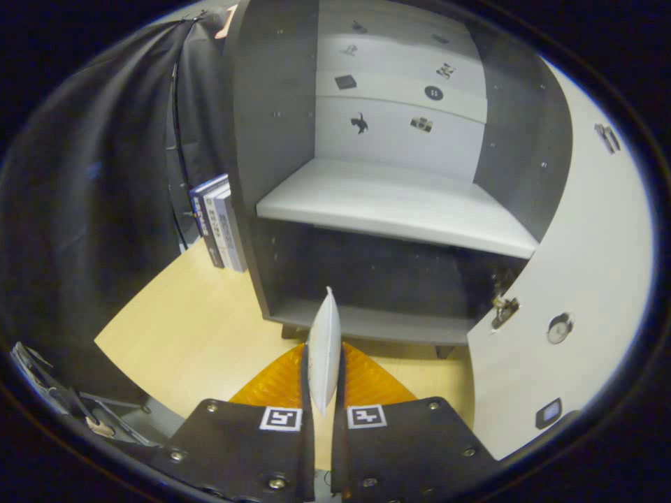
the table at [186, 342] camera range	0.382 m
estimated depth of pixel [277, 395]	0.077 m
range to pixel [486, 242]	0.219 m
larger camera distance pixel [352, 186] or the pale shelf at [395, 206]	pixel [352, 186]
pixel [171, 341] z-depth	0.374 m
